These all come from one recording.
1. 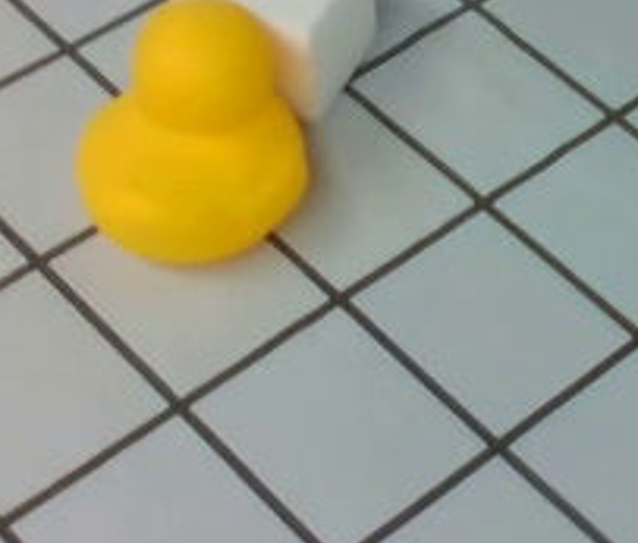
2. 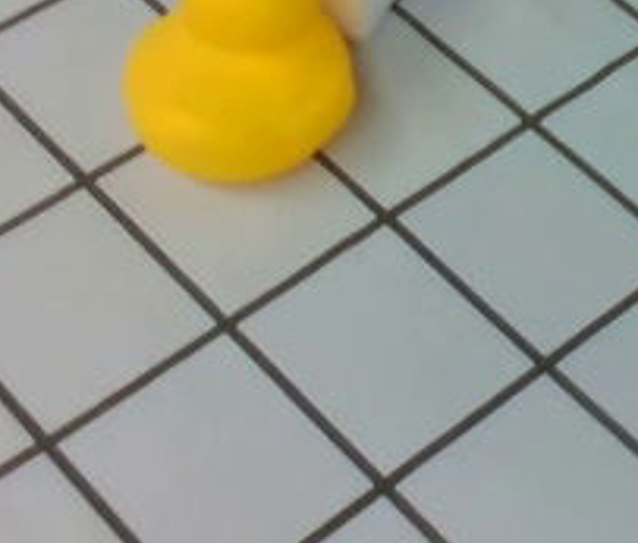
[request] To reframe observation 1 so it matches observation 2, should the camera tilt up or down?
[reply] down
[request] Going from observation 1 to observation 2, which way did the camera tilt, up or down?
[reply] down
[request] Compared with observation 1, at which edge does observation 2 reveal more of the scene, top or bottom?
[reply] bottom
